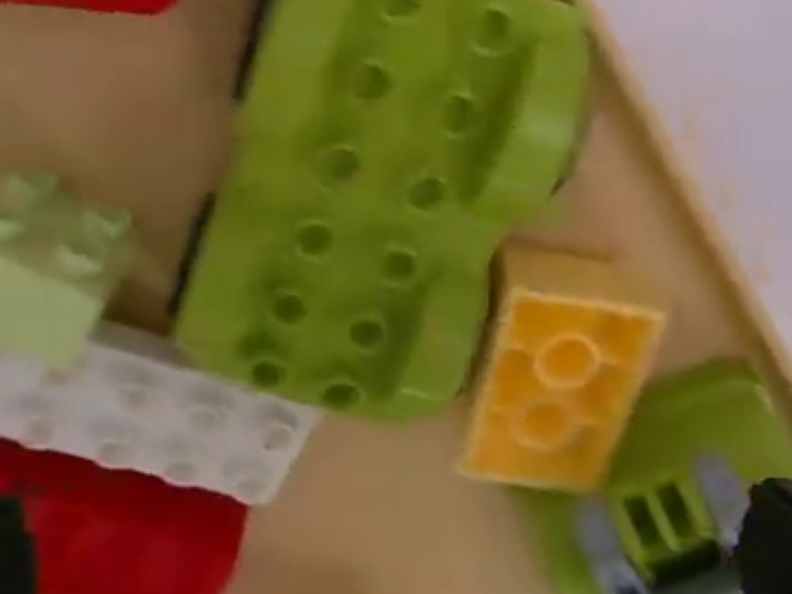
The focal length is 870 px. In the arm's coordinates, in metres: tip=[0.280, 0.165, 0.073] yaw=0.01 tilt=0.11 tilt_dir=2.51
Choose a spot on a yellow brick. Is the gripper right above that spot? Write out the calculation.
Yellow brick: pixel (561, 371)
Where the gripper would land: (419, 246)
Error right in the image ≈ 0.030 m
Error up in the image ≈ -0.029 m
Image right, in the arm's axes = (cos(yaw), sin(yaw)) = (cos(0.01), sin(0.01)) = (1.000, 0.010)
Image up, in the arm's axes = (-sin(yaw), cos(yaw)) = (-0.010, 1.000)
Move = error right × image right + error up × image up = 0.030 × (1.000, 0.010) + (-0.029) × (-0.010, 1.000) = (0.030, -0.029) m
New position = tip + move = (0.280, 0.165) + (0.030, -0.029) = (0.310, 0.136) m
Length of the move = √(0.030² + (-0.029)²) = 0.042 m
Lined up (within 0.02 m)? 0.042 ≥ 0.02, so no
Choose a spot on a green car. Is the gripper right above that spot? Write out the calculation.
Green car: pixel (366, 186)
Where the gripper would land: (419, 246)
Error right in the image ≈ -0.009 m
Error up in the image ≈ 0.013 m
Image right, in the arm's axes = (cos(yaw), sin(yaw)) = (cos(0.01), sin(0.01)) = (1.000, 0.010)
Image up, in the arm's axes = (-sin(yaw), cos(yaw)) = (-0.010, 1.000)
Move = error right × image right + error up × image up = -0.009 × (1.000, 0.010) + 0.013 × (-0.010, 1.000) = (-0.009, 0.013) m
New position = tip + move = (0.280, 0.165) + (-0.009, 0.013) = (0.271, 0.178) m
Length of the move = √((-0.009)² + 0.013²) = 0.016 m
Lined up (within 0.02 m)? 0.016 < 0.02, so yes
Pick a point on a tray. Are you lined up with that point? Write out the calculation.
Tray: pixel (433, 561)
Where the gripper would land: (419, 246)
Error right in the image ≈ 0.004 m
Error up in the image ≈ -0.106 m
Image right, in the arm's axes = (cos(yaw), sin(yaw)) = (cos(0.01), sin(0.01)) = (1.000, 0.010)
Image up, in the arm's axes = (-sin(yaw), cos(yaw)) = (-0.010, 1.000)
Move = error right × image right + error up × image up = 0.004 × (1.000, 0.010) + (-0.106) × (-0.010, 1.000) = (0.005, -0.106) m
New position = tip + move = (0.280, 0.165) + (0.005, -0.106) = (0.285, 0.059) m
Length of the move = √(0.005² + (-0.106)²) = 0.106 m
Lined up (within 0.02 m)? 0.106 ≥ 0.02, so no
